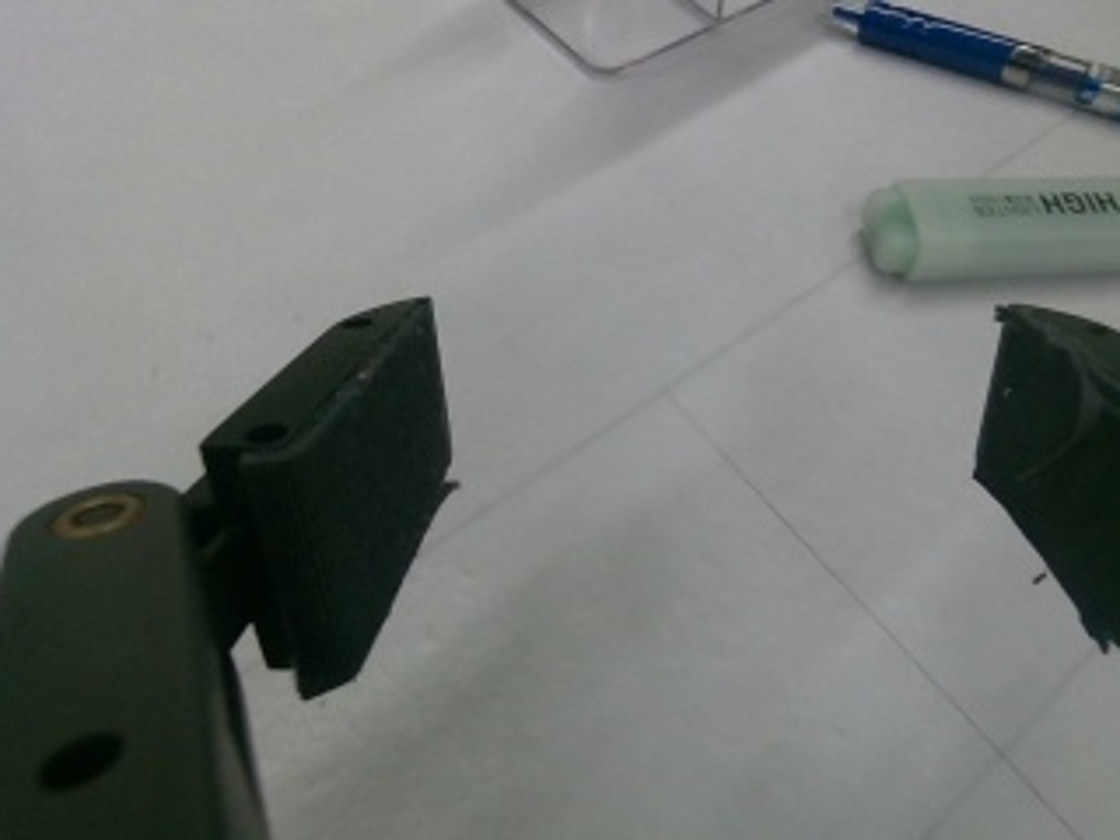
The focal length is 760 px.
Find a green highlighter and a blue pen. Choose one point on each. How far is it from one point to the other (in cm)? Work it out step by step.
Green highlighter: pixel (1118, 229), depth ≈ 17.5 cm
Blue pen: pixel (1093, 85), depth ≈ 20.9 cm
Gap in the image plane ≈ 5.0 cm
Depth gap = 20.9 − 17.5 = 3.4 cm
Straight-line distance = √(gap in the image plane² + depth gap²) = √(5.0² + 3.4²) = 6.0 cm
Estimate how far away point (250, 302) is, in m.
0.168
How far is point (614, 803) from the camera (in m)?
0.124
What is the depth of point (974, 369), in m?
0.170
